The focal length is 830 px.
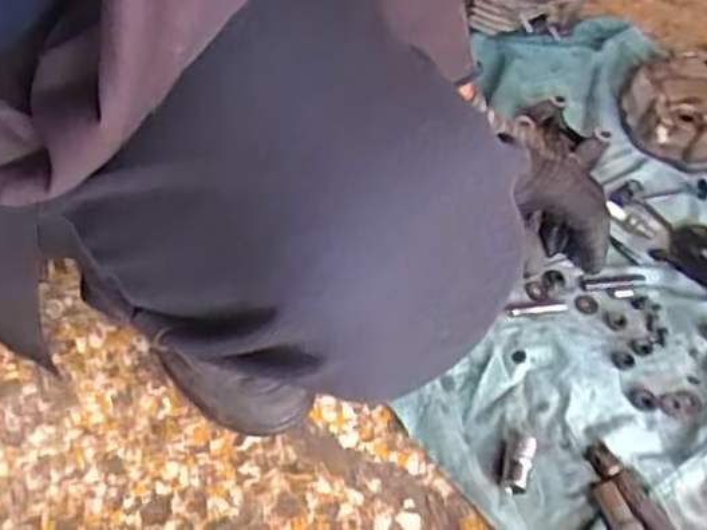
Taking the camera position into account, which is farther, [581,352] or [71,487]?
[581,352]

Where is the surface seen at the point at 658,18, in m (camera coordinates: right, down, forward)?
(0.358, -0.290, 0.992)

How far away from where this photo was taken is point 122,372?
62.0 centimetres

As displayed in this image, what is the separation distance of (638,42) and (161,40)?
2.615 feet

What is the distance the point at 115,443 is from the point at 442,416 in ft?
0.770

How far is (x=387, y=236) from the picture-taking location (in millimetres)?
257

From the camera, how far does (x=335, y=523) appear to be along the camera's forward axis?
56.5cm

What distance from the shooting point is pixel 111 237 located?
0.315m

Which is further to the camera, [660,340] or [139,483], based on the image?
[660,340]

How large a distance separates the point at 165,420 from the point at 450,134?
0.395 meters

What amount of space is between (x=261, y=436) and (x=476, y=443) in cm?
15.5

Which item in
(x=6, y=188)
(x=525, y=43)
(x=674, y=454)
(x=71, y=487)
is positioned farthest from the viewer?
(x=525, y=43)

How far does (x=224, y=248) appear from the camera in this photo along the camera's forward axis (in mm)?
267

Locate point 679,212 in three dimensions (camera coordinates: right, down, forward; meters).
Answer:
(0.306, -0.050, 0.794)

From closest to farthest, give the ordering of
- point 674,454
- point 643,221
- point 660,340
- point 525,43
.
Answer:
point 674,454
point 660,340
point 643,221
point 525,43

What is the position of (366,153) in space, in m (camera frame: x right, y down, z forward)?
(0.004, -0.035, 0.264)

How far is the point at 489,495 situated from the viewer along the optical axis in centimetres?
58.1

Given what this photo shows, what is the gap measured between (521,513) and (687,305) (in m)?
0.253

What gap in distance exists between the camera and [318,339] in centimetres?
26.3

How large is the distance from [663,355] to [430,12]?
1.203ft

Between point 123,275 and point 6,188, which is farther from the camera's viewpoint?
point 123,275

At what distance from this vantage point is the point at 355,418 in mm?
616

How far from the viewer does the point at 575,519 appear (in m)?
0.584
